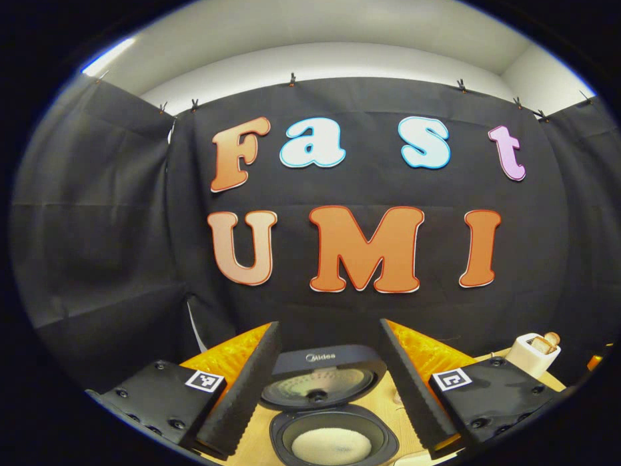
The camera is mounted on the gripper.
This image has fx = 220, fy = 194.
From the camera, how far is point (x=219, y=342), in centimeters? 89.7 centimeters
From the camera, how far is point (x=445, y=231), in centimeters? 59.1 centimeters
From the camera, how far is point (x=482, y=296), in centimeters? 55.1 centimeters
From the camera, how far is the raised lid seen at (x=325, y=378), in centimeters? 26.6 centimeters
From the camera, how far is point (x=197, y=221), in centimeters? 85.5 centimeters
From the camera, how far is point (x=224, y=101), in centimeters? 79.2 centimeters
